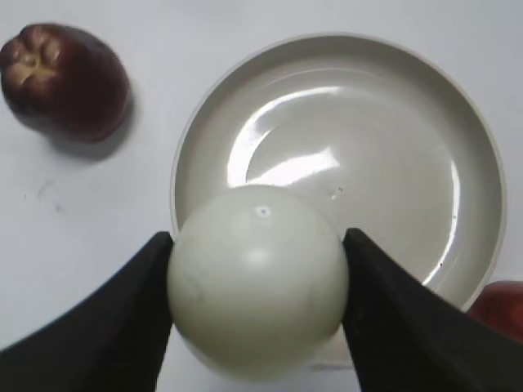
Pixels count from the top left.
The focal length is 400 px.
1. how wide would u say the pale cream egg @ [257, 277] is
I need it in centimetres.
around 4.7 centimetres
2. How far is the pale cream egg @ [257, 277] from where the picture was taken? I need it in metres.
around 0.092 metres
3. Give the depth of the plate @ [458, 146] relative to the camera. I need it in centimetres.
around 26.0 centimetres
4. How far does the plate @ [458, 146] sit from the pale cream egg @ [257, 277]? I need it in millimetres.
around 214 millimetres
